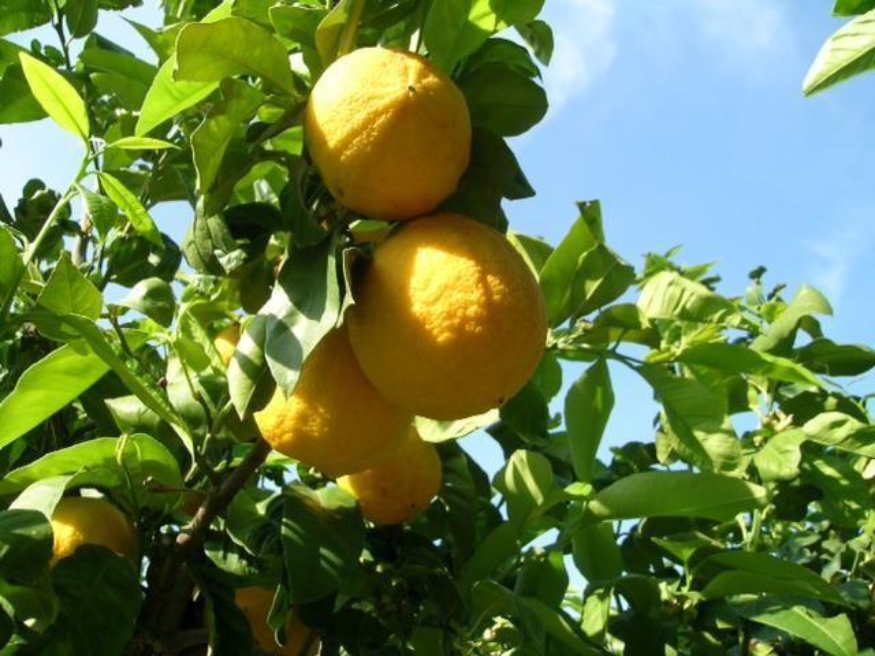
how wide would u say the ripe citrus fruit at (447, 317) is
A rough figure will do.
81 millimetres
how wide would u say the brown branch at (187, 545) is
A rough figure will do.
11 millimetres
The fruit cluster — how long is it? A rough figure will do.
191 millimetres
What's the span of the green leaf at (676, 496) along its longest direction? A rough figure will do.
89 millimetres
